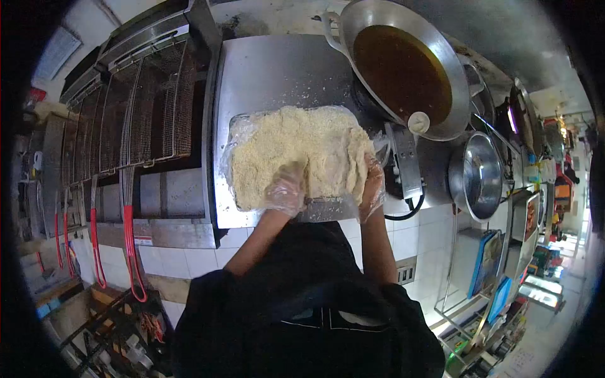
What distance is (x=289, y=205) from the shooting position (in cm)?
43.1

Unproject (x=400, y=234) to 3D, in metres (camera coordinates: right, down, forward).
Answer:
(0.796, 0.393, 1.515)

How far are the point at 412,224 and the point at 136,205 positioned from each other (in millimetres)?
1837

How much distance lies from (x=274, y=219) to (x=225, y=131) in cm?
33.2

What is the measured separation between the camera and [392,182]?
24.54 inches

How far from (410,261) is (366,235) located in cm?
149.3

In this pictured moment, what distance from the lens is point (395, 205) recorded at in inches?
24.95

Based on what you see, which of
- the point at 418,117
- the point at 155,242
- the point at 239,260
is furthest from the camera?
the point at 155,242

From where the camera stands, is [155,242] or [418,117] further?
[155,242]

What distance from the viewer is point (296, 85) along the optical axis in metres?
0.568

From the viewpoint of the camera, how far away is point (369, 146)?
1.253 feet

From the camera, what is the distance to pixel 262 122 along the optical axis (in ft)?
1.640

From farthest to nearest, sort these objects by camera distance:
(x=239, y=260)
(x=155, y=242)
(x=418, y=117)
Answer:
(x=155, y=242) → (x=239, y=260) → (x=418, y=117)

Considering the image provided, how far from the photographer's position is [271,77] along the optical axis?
21.80 inches

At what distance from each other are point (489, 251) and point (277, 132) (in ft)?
6.708

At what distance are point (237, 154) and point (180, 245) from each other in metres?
0.339

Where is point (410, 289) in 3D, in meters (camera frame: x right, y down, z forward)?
(1.002, 0.982, 1.520)

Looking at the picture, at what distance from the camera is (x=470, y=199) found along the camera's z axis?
67.5 cm

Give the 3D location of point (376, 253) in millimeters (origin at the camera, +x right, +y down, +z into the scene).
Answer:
(159, 152, 416)

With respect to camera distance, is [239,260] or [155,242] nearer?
[239,260]

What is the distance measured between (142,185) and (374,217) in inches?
31.71

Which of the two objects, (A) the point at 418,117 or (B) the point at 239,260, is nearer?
(A) the point at 418,117

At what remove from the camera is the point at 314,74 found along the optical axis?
573 millimetres
